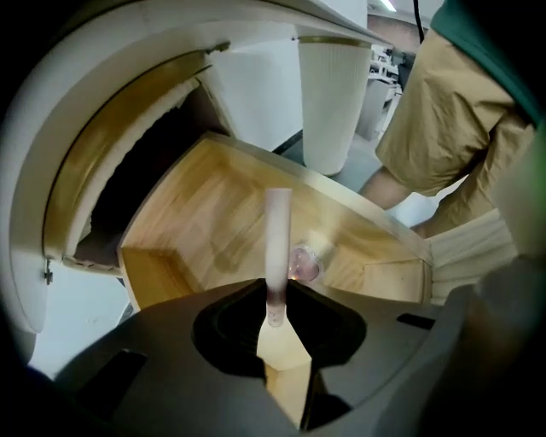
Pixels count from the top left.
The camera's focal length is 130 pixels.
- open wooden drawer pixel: (205, 221)
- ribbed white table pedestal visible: Yes.
